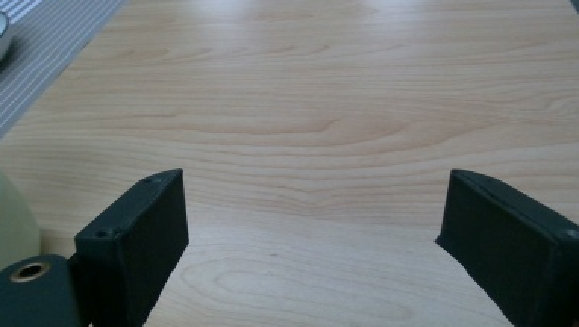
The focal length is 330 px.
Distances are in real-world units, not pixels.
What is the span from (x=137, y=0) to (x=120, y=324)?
1.549 feet

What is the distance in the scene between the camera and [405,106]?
250mm

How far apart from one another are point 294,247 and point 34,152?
0.239m

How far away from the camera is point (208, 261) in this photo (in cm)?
19.4

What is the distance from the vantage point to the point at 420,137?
232 mm

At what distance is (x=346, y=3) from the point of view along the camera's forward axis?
0.354 m

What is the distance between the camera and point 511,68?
0.854ft

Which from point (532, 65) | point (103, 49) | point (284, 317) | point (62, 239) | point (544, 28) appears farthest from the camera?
point (103, 49)

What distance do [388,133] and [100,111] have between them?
250 mm

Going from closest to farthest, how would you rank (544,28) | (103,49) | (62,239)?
(62,239) < (544,28) < (103,49)

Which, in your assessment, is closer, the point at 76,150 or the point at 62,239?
the point at 62,239

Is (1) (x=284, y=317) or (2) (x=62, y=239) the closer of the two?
(1) (x=284, y=317)

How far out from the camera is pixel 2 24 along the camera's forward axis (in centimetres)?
38.3

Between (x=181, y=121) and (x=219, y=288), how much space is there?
0.146 m

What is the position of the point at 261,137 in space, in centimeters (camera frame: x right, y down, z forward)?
(-2.1, -2.0, 25.0)

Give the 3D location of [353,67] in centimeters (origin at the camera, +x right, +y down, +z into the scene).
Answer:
(5.6, -8.3, 28.6)

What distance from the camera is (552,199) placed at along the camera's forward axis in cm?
19.2

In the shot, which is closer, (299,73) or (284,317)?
(284,317)

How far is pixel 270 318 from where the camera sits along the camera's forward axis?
170 mm

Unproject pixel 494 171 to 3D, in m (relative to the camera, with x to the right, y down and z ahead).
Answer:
(0.130, 0.005, 0.208)

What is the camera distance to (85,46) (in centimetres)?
37.5

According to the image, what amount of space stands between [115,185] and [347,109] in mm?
182
